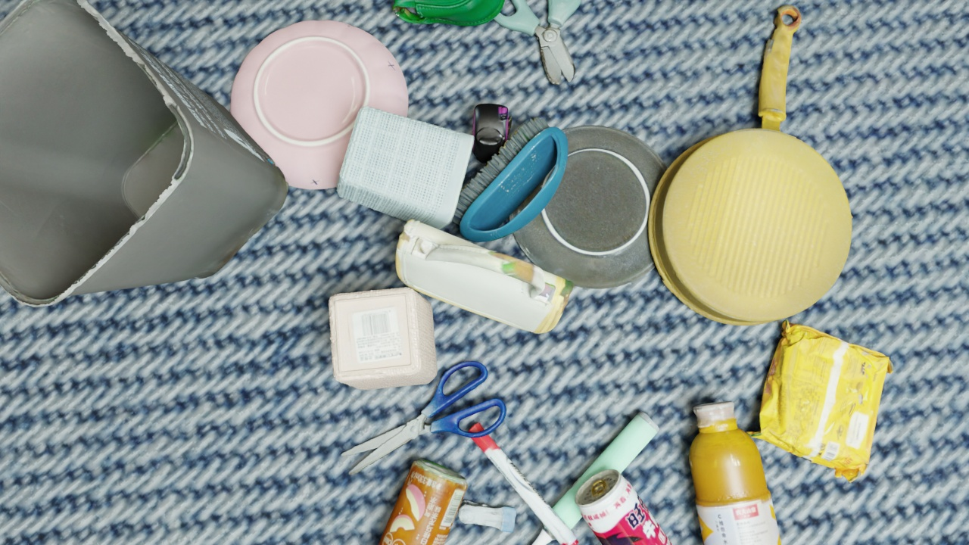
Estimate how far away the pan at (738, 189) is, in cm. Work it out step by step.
Opposite edges: (778, 8), (778, 320)
Actual size ≈ 32.2 cm
Size in pixels = 320 − 8 = 312 px
Focal length ≈ 690 px
Distance from the camera = focal length × actual size ÷ size in pixels = 690 × 32.2 ÷ 312 = 71.2 cm
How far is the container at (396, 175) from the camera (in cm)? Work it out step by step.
Opposite edges: (345, 152), (462, 184)
Actual size ≈ 11.9 cm
Size in pixels = √((462 − 345)² + (184 − 152)²) = 121 px
Distance from the camera = focal length × actual size ÷ size in pixels = 690 × 11.9 ÷ 121 = 67.9 cm
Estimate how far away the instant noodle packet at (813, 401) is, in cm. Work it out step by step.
Opposite edges: (842, 340), (805, 458)
Actual size ≈ 12.0 cm
Size in pixels = √((842 − 805)² + (458 − 340)²) = 124 px
Distance from the camera = focal length × actual size ÷ size in pixels = 690 × 12.0 ÷ 124 = 66.8 cm
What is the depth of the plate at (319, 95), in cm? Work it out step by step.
Opposite edges: (262, 148), (374, 36)
Actual size ≈ 16.8 cm
Size in pixels = √((374 − 262)² + (148 − 36)²) = 158 px
Distance from the camera = focal length × actual size ÷ size in pixels = 690 × 16.8 ÷ 158 = 73.4 cm
